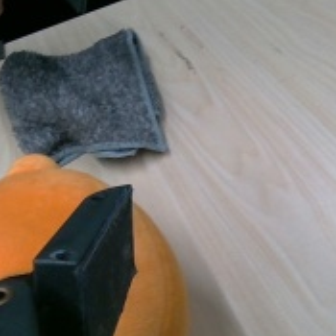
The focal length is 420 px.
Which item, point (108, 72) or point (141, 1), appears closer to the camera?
point (108, 72)

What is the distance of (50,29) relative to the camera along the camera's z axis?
1.754ft

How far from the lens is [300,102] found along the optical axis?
341 millimetres

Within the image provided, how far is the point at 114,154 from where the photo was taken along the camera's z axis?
1.056ft

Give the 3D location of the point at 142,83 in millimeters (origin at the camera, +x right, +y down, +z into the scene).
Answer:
(-21, -74, 373)

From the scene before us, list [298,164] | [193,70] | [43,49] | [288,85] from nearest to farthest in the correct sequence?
1. [298,164]
2. [288,85]
3. [193,70]
4. [43,49]

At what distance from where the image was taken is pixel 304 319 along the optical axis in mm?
219

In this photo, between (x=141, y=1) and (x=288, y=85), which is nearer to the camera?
(x=288, y=85)

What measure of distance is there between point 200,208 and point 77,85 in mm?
174

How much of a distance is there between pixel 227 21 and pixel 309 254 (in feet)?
0.988

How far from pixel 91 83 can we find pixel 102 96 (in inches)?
0.79

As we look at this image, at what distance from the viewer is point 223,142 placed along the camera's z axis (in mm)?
329

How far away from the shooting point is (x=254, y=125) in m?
0.334

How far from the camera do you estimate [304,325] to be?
21.7 cm

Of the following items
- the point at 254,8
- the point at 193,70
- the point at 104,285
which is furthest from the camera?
the point at 254,8

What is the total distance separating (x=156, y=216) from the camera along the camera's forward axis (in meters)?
0.294

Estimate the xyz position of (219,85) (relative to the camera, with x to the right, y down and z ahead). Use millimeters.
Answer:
(48, -75, 381)

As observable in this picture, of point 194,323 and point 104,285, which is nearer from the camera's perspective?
point 104,285

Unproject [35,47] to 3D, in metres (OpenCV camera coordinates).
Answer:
(-0.153, -0.141, 0.510)

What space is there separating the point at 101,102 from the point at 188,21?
6.66 inches

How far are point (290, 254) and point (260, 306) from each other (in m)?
0.039

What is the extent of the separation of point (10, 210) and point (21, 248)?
2.5cm

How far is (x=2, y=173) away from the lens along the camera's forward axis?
0.363 m
